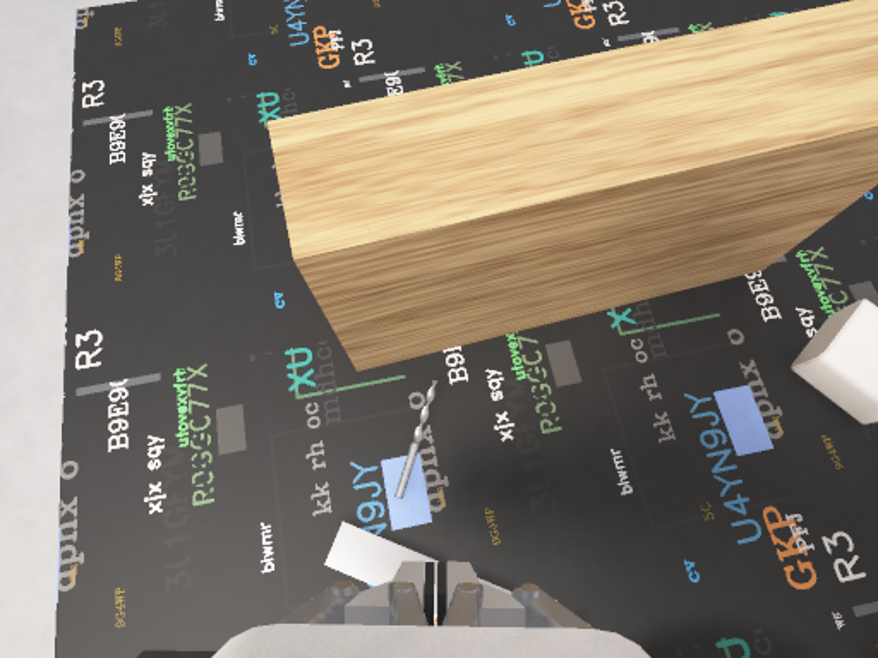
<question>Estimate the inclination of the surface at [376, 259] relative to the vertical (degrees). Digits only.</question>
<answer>0</answer>
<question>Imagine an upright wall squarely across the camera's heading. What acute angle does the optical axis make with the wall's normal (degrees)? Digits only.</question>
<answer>71</answer>
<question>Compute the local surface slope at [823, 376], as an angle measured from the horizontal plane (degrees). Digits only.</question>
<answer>89</answer>
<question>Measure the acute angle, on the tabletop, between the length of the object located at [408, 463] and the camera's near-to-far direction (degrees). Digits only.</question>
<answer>17</answer>
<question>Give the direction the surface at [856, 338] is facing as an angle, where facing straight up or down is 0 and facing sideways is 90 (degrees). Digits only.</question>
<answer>0</answer>
